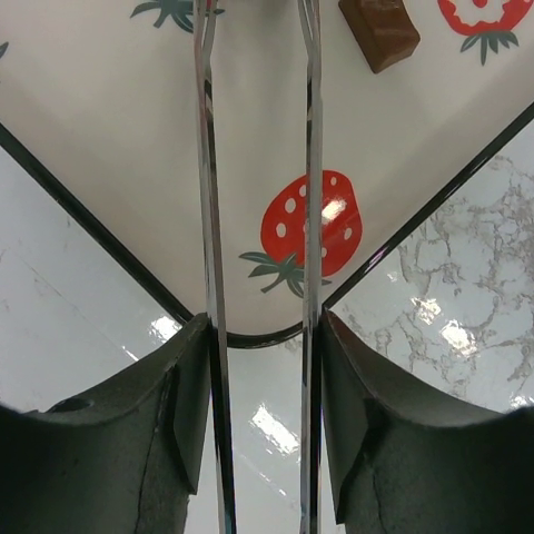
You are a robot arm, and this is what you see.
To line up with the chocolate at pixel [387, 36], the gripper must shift right.
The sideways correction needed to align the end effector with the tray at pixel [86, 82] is 8 centimeters left.
